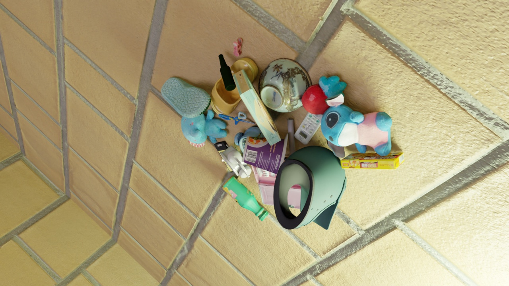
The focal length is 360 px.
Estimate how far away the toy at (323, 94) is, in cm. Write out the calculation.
Opposite edges: (304, 108), (339, 77)
Real span ≈ 12.6 cm
Apparent span = √((339 - 304)² + (108 - 77)²) = 47 px
Distance from the camera = focal length · real span / apparent span = 360 · 12.6 / 47 = 96.5 cm
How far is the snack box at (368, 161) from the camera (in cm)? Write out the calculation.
Opposite edges: (340, 160), (404, 160)
Real span ≈ 17.3 cm
Apparent span = 404 - 340 = 64 px
Distance from the camera = focal length · real span / apparent span = 360 · 17.3 / 64 = 97.3 cm
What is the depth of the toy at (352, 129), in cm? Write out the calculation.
Opposite edges: (320, 125), (392, 125)
Real span ≈ 18.6 cm
Apparent span = 392 - 320 = 72 px
Distance from the camera = focal length · real span / apparent span = 360 · 18.6 / 72 = 93.0 cm
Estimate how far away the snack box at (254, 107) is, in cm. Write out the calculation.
Opposite edges: (235, 71), (276, 142)
Real span ≈ 23.9 cm
Apparent span = √((276 - 235)² + (142 - 71)²) = 82 px
Distance from the camera = focal length · real span / apparent span = 360 · 23.9 / 82 = 104.9 cm
